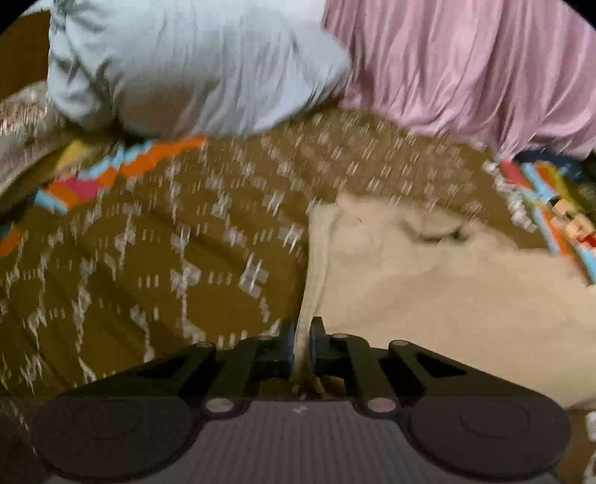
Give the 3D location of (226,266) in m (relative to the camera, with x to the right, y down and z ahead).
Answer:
(-0.073, 0.008, 0.266)

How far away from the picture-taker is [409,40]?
817 mm

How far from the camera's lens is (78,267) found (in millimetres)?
218

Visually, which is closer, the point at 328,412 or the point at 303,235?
the point at 328,412

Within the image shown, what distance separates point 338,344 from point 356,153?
1.829ft

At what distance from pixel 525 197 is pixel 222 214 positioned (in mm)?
818

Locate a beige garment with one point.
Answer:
[428,283]

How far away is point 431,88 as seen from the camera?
2.705ft

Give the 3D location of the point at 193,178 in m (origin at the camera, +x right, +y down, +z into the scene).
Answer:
(-0.173, -0.128, 0.411)

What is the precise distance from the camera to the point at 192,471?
0.118 feet

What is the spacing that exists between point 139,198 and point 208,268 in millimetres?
185

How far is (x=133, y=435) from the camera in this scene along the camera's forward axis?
4.2 centimetres

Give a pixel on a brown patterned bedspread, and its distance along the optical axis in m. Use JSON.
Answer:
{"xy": [149, 261], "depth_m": 0.250}

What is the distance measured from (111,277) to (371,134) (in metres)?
0.710

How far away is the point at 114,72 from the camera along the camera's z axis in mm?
321

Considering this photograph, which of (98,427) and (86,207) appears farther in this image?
(86,207)

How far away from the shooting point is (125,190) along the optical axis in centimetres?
35.8

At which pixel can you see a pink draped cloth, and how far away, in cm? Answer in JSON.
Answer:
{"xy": [466, 67], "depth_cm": 77.1}

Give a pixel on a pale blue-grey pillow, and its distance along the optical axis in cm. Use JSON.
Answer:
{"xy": [194, 63], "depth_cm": 40.9}

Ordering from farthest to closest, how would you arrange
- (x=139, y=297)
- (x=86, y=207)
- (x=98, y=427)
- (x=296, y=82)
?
1. (x=296, y=82)
2. (x=86, y=207)
3. (x=139, y=297)
4. (x=98, y=427)

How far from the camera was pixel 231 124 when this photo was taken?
56.2 centimetres
